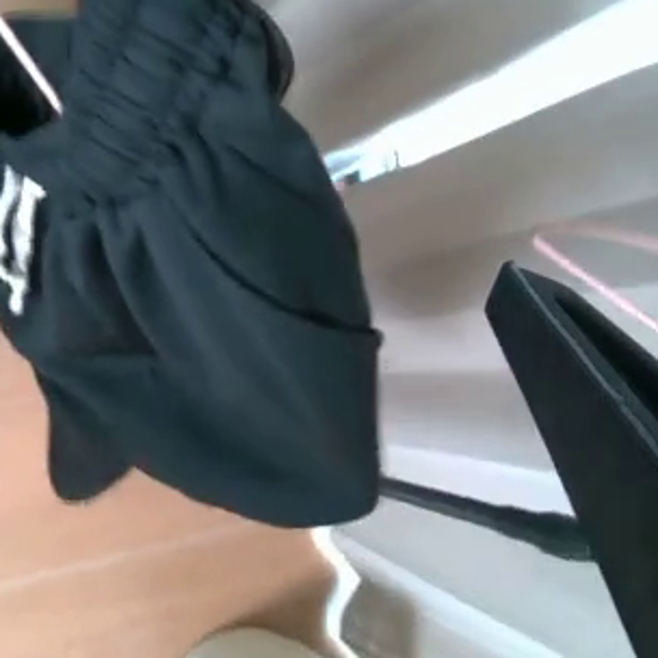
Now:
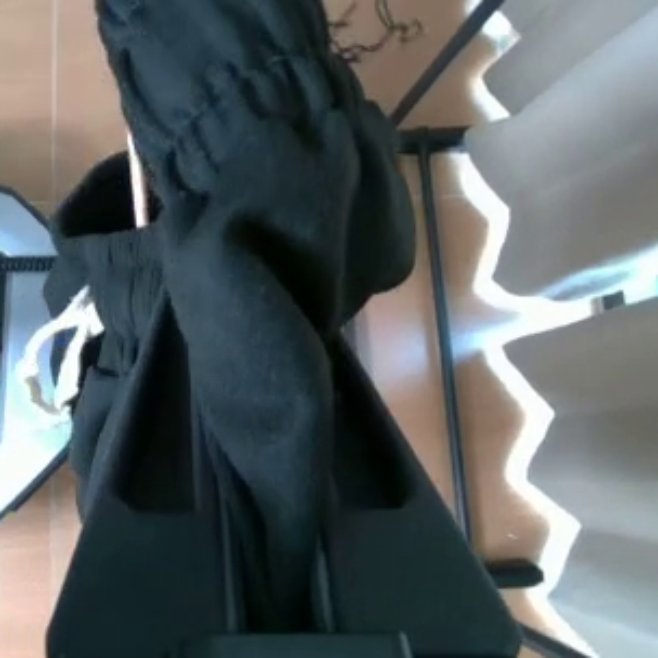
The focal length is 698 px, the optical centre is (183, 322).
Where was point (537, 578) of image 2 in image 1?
hidden
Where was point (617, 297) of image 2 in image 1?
[355, 176]
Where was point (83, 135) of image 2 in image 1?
out of view
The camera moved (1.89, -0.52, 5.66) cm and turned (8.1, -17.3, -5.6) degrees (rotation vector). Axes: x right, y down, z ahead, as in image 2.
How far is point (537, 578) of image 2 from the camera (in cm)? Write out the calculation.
Match in image 1: hidden, so can't triangulate
Depth by eye ≈ 114.0 cm
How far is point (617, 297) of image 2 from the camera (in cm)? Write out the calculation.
Match in image 1: (355, 176)
Lens distortion: small
Without the rotation = (355, 176) rotated by (-8.1, 17.3, 5.6) degrees = (609, 295)
Disparity in x = 609 − 617 = -8 px, too small to triangulate
Depth by eye ≈ 104.6 cm
